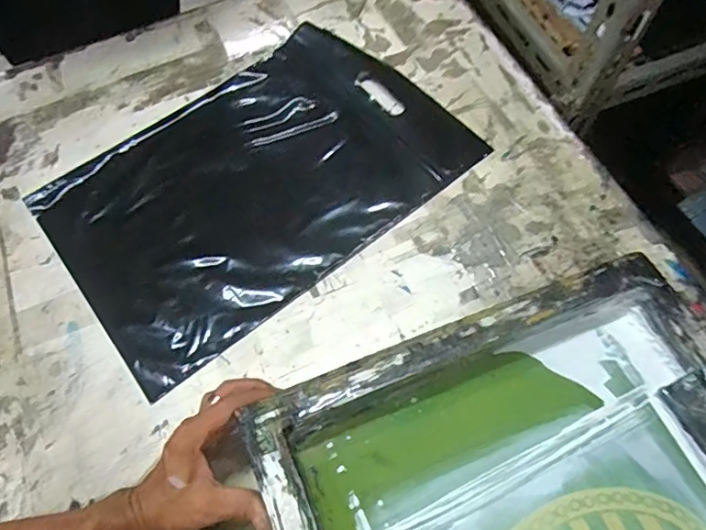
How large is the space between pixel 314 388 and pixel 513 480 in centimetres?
18.1

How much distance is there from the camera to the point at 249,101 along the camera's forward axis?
68.3cm

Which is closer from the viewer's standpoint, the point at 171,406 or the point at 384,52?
the point at 171,406

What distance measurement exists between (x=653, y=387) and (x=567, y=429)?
0.091 m

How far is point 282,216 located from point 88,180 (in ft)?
0.800

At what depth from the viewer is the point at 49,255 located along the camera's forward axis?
0.598m

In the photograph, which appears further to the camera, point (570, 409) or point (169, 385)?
point (169, 385)

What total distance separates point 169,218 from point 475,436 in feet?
1.307

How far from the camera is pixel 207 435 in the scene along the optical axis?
0.424 metres

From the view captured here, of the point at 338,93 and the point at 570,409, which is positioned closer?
the point at 570,409

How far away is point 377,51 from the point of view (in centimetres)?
71.7

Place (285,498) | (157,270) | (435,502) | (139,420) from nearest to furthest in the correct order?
(285,498) < (435,502) < (139,420) < (157,270)

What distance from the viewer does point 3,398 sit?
525mm

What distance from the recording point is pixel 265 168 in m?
0.636

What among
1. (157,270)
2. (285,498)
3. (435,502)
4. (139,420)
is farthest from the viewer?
(157,270)

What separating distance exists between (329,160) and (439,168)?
0.423 ft

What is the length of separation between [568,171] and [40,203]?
1.987 feet

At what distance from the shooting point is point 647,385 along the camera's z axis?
485 millimetres

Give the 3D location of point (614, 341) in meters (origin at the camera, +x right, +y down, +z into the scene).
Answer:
(0.244, 0.071, 0.505)

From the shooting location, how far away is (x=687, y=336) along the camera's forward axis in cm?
47.0

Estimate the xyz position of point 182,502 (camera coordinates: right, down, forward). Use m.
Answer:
(-0.129, 0.181, 0.411)

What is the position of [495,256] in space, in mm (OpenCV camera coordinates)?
(150, -9, 568)

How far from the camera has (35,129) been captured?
0.690 m
